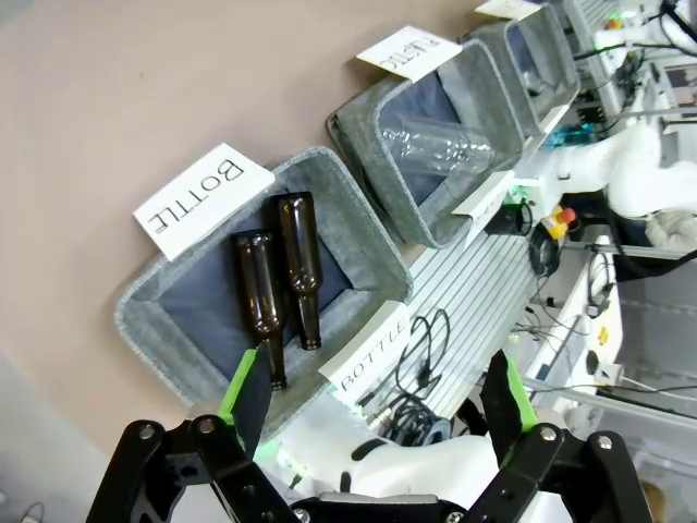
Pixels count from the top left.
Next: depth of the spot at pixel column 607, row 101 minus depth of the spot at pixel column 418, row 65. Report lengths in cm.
The spot at pixel column 607, row 101 is farther by 81.3 centimetres.
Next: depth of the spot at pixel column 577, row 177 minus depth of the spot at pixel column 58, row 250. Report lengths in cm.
The spot at pixel column 577, row 177 is farther by 42.0 centimetres.
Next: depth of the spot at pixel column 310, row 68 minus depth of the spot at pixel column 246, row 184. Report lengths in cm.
The spot at pixel column 310, row 68 is farther by 9.5 centimetres.
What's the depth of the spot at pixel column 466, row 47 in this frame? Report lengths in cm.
Estimated at 47.5 centimetres.
